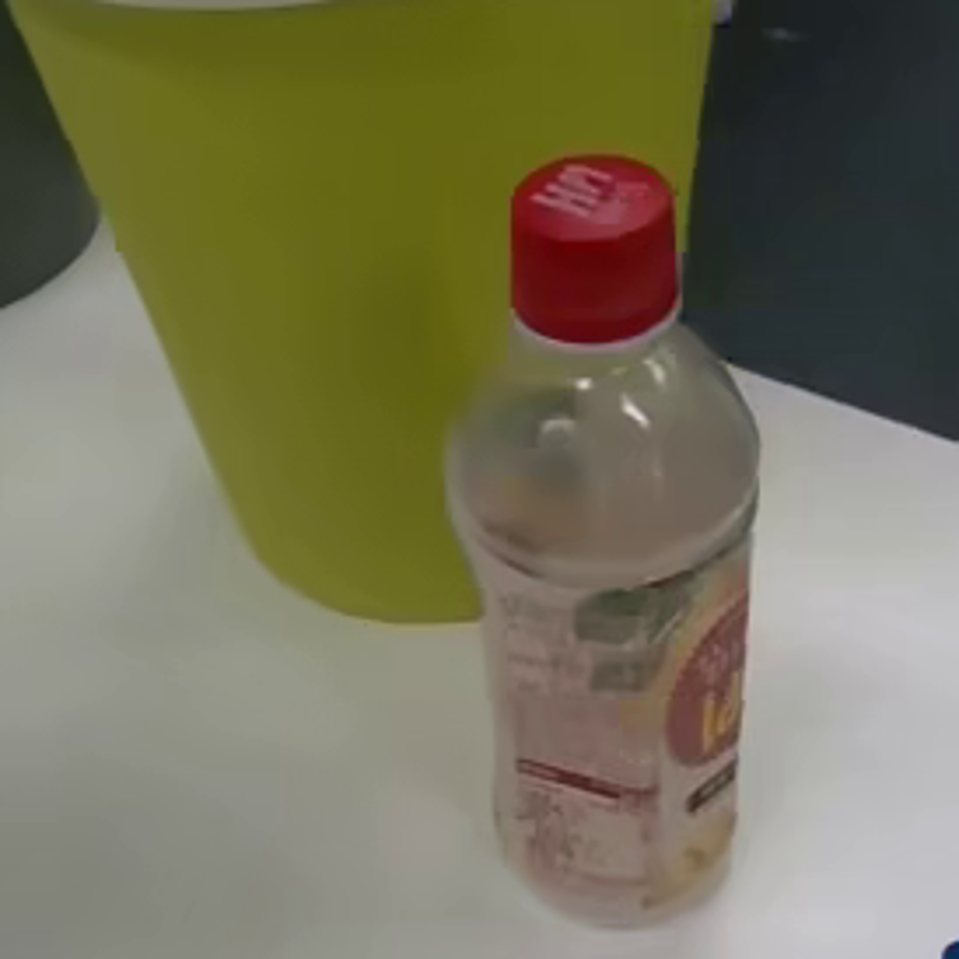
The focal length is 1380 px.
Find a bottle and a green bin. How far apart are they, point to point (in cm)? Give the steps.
Bottle: pixel (610, 568), depth ≈ 27.7 cm
Green bin: pixel (365, 99), depth ≈ 30.6 cm
Offset in the image plane ≈ 11.7 cm
Depth offset = 30.6 - 27.7 = 2.9 cm
Total distance = sqrt(offset in the image plane^2 + depth offset^2) = sqrt(11.7^2 + 2.9^2) = 12.1 cm
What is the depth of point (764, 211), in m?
1.92
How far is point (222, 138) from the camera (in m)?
0.32
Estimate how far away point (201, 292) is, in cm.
37.0
